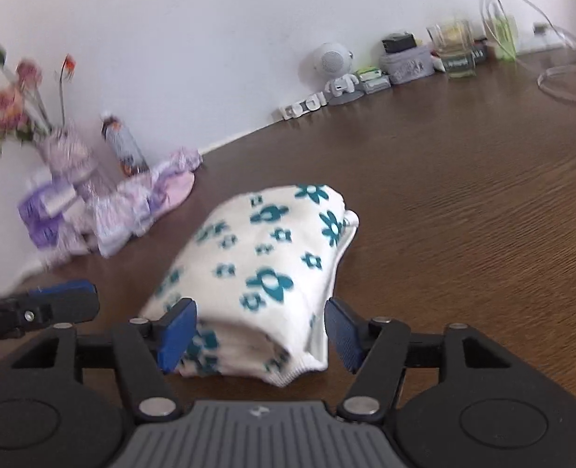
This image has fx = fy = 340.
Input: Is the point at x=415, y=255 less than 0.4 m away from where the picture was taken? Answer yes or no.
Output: yes
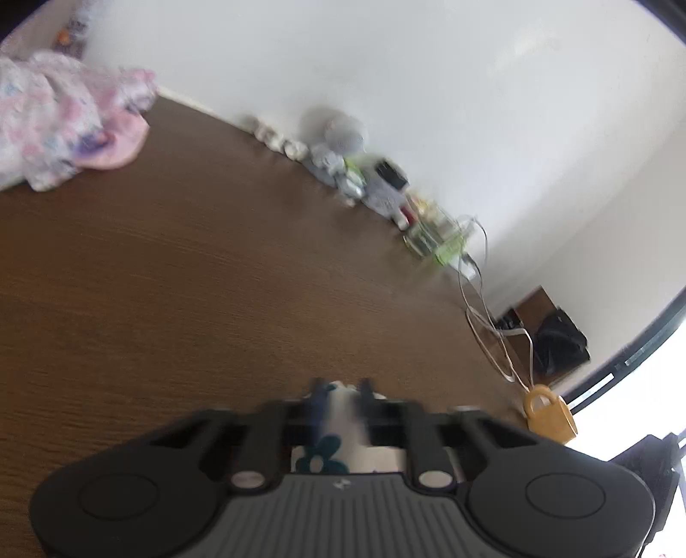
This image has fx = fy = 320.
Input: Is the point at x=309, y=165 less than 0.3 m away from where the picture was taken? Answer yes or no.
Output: no
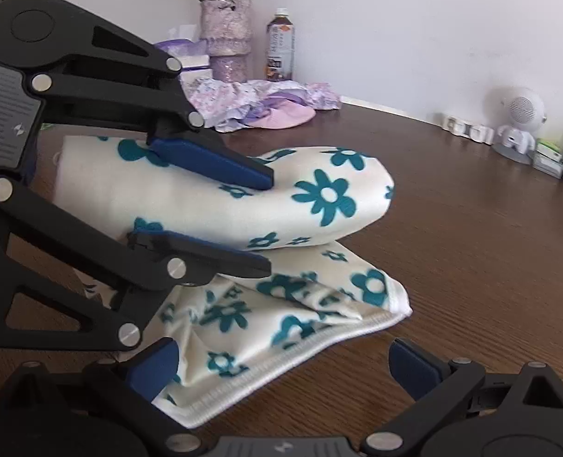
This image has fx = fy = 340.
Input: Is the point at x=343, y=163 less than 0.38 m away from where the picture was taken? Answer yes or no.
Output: yes
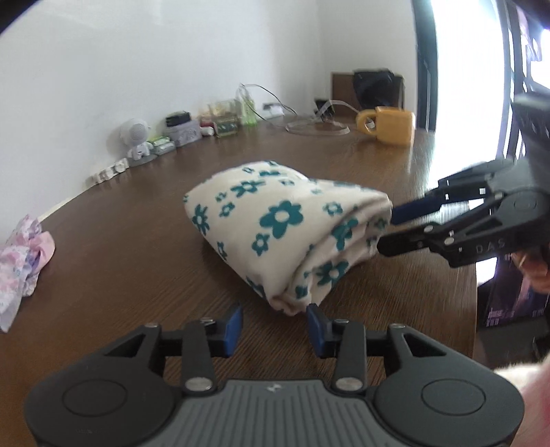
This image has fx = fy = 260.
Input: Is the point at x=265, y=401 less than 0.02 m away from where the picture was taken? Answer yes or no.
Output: no
